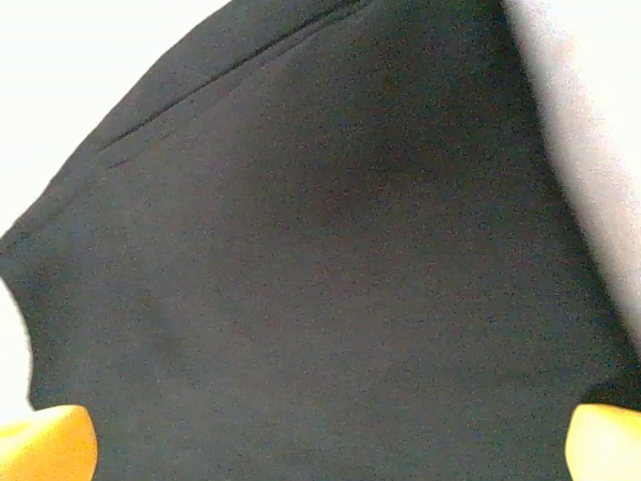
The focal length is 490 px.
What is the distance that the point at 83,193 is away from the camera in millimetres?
268

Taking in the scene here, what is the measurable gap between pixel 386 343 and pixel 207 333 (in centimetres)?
8.9

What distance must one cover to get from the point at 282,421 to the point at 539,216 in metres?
0.111

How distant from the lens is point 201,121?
0.626 ft

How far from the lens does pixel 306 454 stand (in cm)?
16.4

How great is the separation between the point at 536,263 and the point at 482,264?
0.013m

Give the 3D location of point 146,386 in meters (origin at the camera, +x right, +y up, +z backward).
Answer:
(-0.087, -0.073, -0.240)

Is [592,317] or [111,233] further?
[111,233]

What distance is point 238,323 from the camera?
184 mm

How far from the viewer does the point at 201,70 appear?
0.191 m

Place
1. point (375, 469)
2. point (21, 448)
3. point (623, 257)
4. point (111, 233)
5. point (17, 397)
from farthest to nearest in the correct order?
1. point (17, 397)
2. point (111, 233)
3. point (375, 469)
4. point (623, 257)
5. point (21, 448)

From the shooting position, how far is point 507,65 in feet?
0.376

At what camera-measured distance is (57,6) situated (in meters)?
0.313

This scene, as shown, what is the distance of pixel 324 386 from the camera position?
0.508ft

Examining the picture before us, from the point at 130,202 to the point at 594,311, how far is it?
204 millimetres

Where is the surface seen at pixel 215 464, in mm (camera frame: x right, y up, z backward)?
(-45, -95, -205)

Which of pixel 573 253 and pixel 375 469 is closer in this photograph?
pixel 573 253

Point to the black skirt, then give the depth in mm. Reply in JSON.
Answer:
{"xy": [329, 292], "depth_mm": 153}
